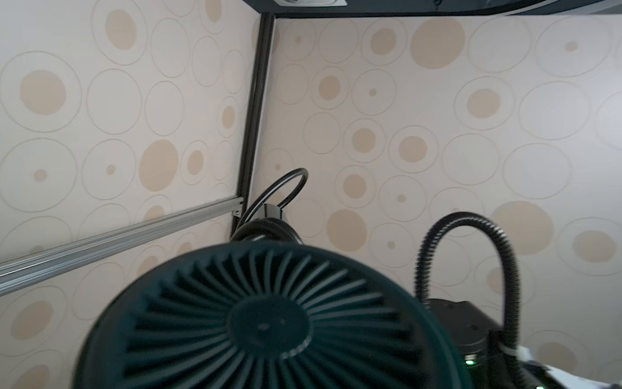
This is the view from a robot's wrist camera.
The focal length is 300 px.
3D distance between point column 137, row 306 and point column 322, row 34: 0.833 meters
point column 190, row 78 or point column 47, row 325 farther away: point column 190, row 78
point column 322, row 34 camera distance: 0.777 meters
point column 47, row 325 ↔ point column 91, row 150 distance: 0.283 meters
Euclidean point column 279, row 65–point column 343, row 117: 0.237 meters
